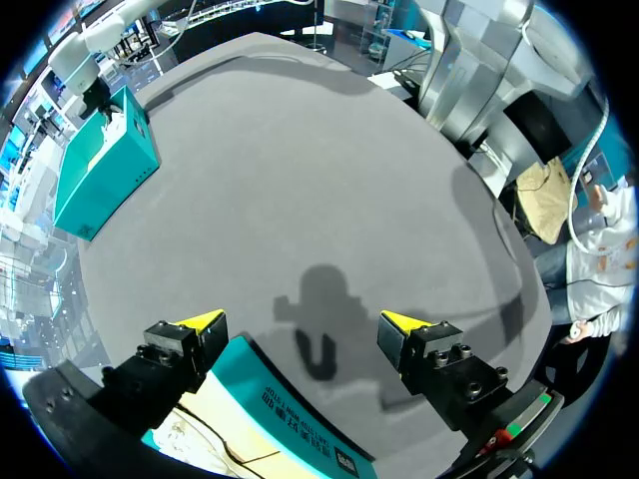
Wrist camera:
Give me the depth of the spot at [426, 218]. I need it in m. 0.35
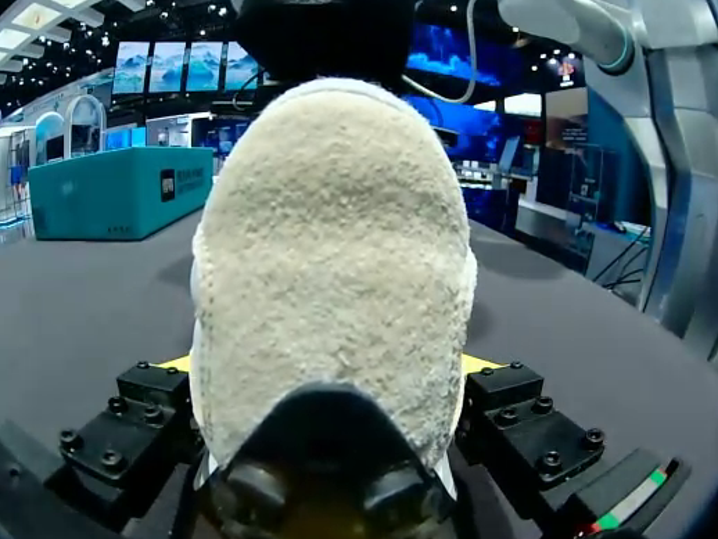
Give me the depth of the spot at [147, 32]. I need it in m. 2.83
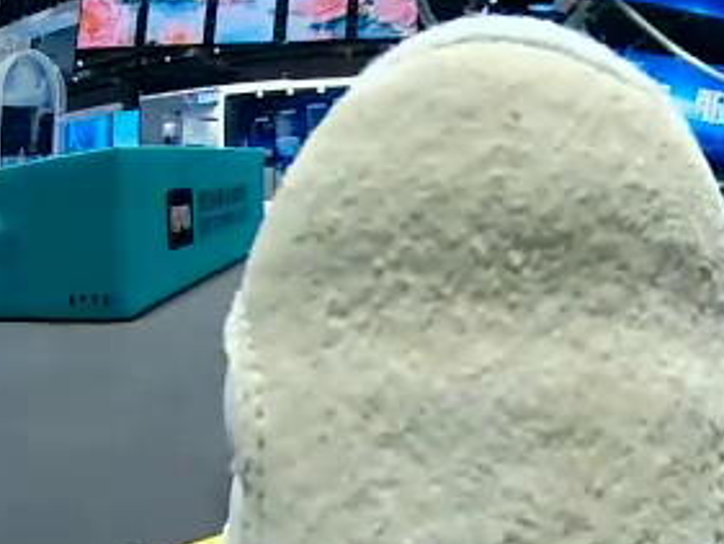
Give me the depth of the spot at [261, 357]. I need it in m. 0.06
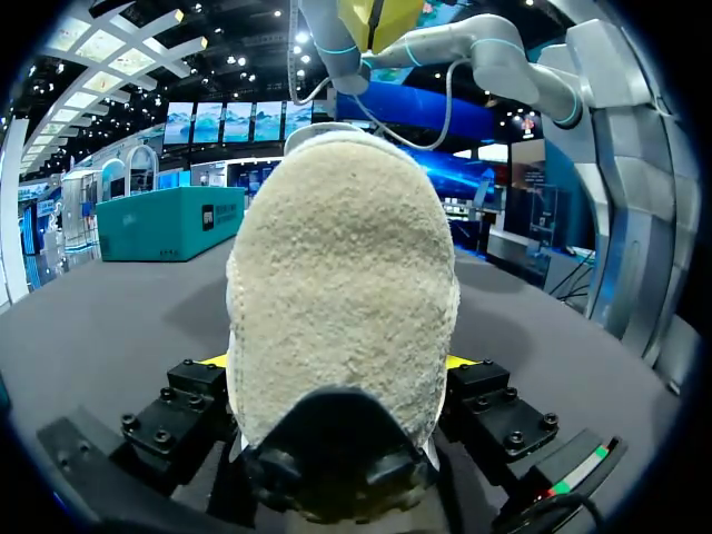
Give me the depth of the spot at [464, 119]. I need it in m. 2.22
